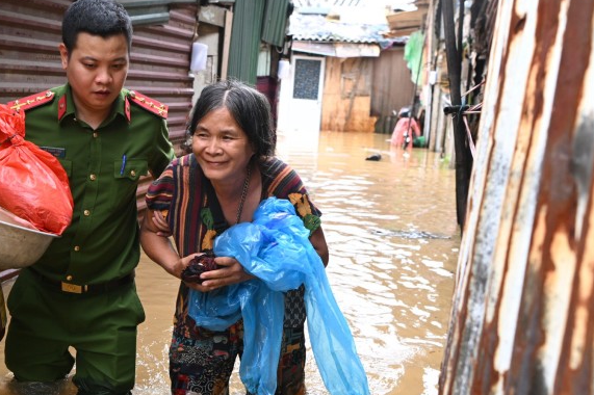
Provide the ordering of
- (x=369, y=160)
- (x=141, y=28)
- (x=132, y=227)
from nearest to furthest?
(x=132, y=227) < (x=141, y=28) < (x=369, y=160)

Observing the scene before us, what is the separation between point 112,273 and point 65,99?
80 cm

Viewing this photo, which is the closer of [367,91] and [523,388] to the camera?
[523,388]

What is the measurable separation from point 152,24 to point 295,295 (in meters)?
5.08

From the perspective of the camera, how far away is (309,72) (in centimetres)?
2917

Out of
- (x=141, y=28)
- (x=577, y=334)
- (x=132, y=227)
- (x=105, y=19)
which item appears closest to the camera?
(x=577, y=334)

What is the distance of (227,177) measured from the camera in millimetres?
3213

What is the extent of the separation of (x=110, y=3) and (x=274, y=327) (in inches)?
58.8

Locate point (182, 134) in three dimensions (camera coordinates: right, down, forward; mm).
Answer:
(-1372, -753, 9396)

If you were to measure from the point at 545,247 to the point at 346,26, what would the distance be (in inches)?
1155

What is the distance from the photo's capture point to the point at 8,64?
5378 millimetres

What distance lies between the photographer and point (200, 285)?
10.2 ft

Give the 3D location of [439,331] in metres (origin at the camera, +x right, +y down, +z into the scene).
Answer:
(0.93, 0.87, 5.19)

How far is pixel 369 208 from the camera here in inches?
404

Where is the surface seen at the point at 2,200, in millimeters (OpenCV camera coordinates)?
(-1045, 8, 2726)

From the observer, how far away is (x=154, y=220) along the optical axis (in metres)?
3.38

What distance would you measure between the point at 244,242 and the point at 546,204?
2.54 m

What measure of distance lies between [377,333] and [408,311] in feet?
2.02

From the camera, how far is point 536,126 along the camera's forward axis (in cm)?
62

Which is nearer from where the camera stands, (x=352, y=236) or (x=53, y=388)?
(x=53, y=388)

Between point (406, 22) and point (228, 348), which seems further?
point (406, 22)

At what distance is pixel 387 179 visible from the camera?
13850 mm

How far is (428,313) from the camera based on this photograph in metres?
5.58
